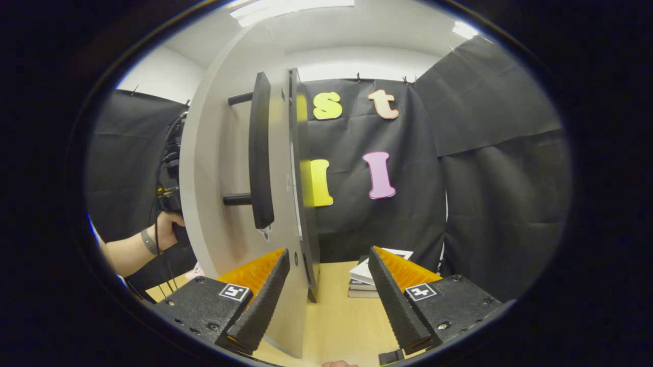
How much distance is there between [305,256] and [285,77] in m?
0.589

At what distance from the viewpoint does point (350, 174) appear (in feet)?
2.874

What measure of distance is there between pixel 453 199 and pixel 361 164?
0.604 meters

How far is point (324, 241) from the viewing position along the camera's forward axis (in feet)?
2.877

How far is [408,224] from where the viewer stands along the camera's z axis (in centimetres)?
84.8

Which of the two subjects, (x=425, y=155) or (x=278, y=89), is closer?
(x=278, y=89)

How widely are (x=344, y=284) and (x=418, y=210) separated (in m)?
0.616

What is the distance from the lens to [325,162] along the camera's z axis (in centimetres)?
88.1

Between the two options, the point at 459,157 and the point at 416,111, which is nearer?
the point at 459,157

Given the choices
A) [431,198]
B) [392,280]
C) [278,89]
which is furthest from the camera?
[431,198]

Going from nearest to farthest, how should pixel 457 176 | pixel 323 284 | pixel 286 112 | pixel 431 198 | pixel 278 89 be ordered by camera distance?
pixel 278 89 → pixel 286 112 → pixel 323 284 → pixel 457 176 → pixel 431 198

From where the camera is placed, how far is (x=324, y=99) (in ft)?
2.955

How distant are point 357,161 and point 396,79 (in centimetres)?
82.2

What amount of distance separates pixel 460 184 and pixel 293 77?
96.8cm

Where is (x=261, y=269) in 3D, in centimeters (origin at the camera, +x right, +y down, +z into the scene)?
(-4.9, 7.0, 10.0)

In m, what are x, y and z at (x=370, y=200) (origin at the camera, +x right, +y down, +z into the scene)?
(0.232, 0.079, 0.864)

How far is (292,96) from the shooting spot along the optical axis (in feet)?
1.366

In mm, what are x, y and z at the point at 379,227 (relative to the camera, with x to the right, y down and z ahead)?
(293, 259, 865)

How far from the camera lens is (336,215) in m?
0.873

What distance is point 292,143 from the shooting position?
0.415 m

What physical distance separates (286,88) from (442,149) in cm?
87.7

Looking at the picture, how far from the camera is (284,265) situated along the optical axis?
0.124 m
